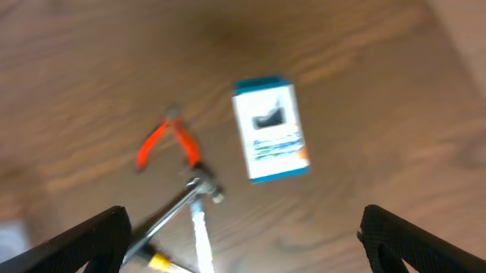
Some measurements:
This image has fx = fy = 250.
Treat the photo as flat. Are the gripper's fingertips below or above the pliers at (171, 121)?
below
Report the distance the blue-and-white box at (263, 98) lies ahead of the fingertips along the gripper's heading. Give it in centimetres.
26.2 cm
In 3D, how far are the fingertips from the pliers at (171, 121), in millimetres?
280 mm
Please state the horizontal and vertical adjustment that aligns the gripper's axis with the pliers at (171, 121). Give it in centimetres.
10.1 cm left, 5.7 cm down
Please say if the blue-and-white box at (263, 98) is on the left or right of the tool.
right
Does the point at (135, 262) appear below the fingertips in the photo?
yes
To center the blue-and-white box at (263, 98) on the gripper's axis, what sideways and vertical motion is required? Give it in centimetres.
3.0 cm right, 2.4 cm down
